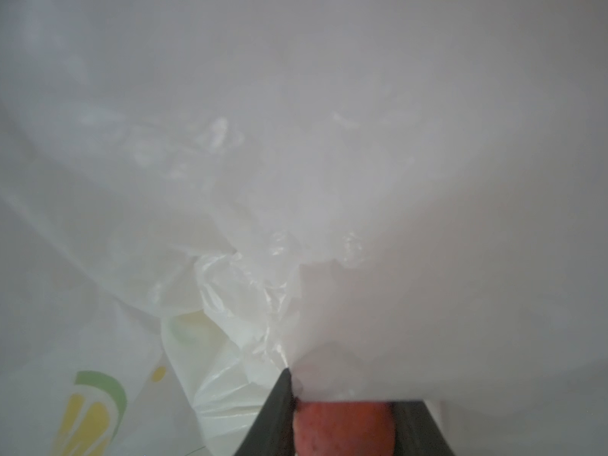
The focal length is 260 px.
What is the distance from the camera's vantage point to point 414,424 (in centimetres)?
6.2

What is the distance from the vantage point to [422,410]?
0.212 ft

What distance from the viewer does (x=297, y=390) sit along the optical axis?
9.0 centimetres

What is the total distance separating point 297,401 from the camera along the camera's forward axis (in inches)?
3.32
